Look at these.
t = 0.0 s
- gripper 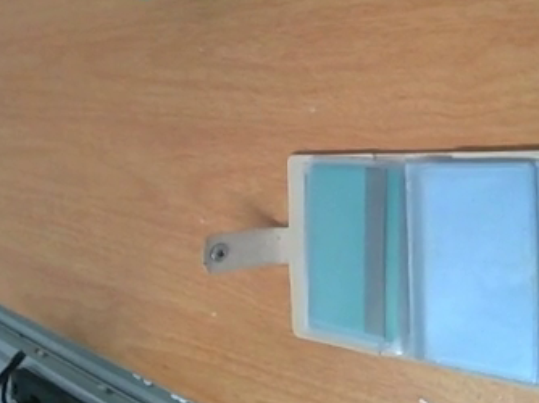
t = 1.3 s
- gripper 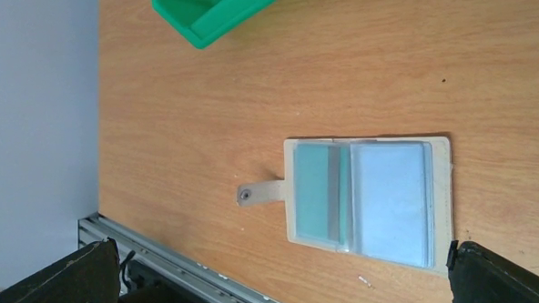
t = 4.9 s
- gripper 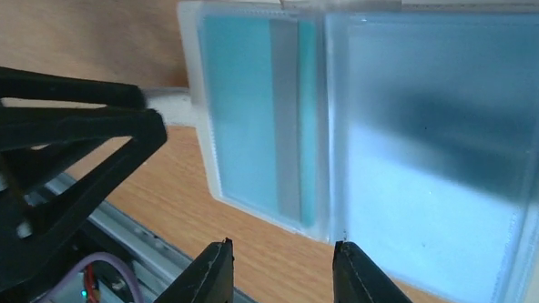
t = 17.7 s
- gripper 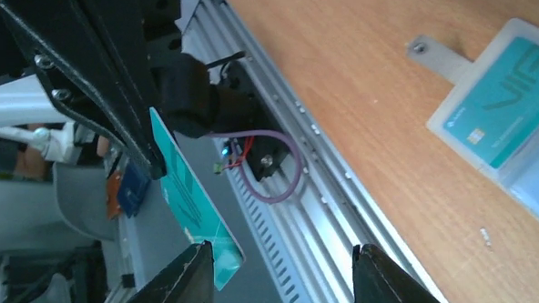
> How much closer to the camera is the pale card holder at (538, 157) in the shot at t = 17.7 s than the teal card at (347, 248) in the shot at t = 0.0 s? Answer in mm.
94
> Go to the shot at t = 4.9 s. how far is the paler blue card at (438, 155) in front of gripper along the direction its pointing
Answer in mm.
24
